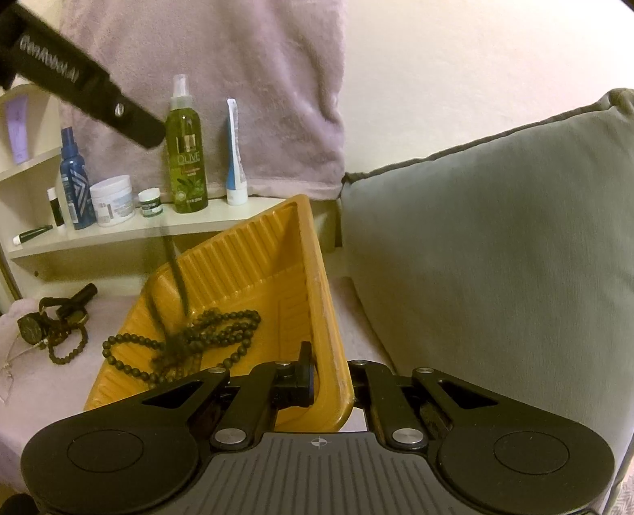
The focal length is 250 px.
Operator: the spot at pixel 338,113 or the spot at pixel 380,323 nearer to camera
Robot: The spot at pixel 380,323
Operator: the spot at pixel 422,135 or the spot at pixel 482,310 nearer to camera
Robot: The spot at pixel 482,310
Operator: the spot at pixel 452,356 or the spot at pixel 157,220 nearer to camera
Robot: The spot at pixel 452,356
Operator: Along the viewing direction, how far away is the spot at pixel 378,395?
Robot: 7.4 centimeters
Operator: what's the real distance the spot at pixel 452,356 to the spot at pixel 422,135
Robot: 31.7 centimeters
